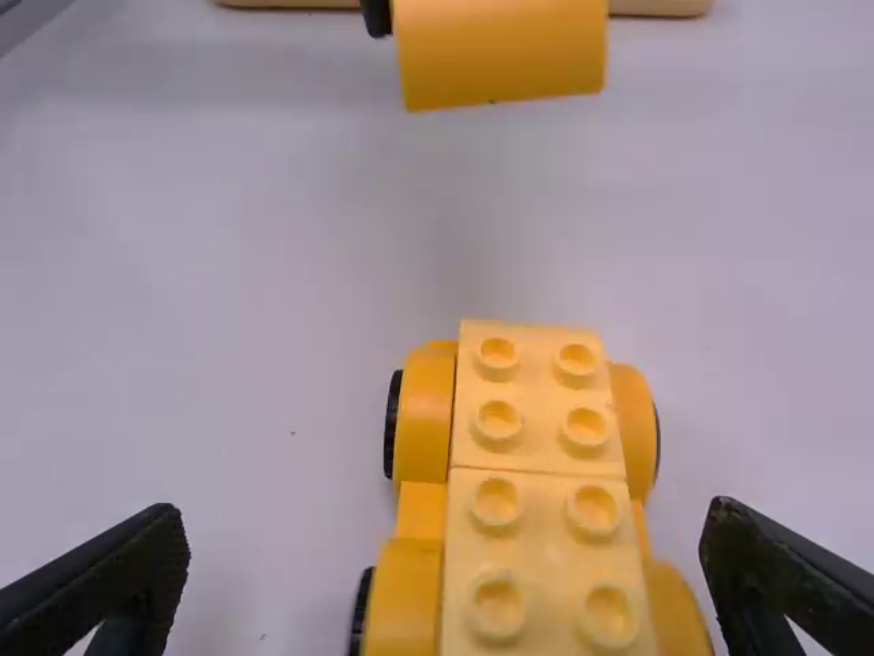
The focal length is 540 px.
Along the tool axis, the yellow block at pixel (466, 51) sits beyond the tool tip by 2.2cm.
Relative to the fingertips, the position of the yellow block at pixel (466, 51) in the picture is higher.
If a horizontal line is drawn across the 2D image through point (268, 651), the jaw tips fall above it.
